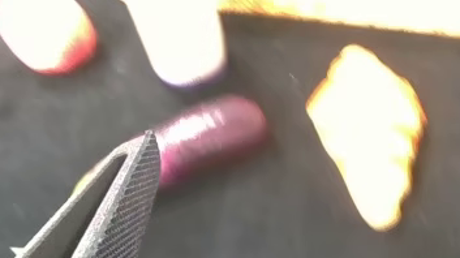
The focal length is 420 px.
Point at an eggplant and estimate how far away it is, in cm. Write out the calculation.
Position in the image: (214, 134)
Opposite edges: (195, 109), (216, 160)
Apparent size = sqrt((216 - 195)^2 + (160 - 109)^2) = 55 px
Real size ≈ 4.3 cm
Distance = focal length * real size / apparent size = 420 * 4.3 / 55 = 32.8 cm
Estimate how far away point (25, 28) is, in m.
0.349
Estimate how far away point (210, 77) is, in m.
0.378
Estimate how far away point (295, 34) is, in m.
0.404
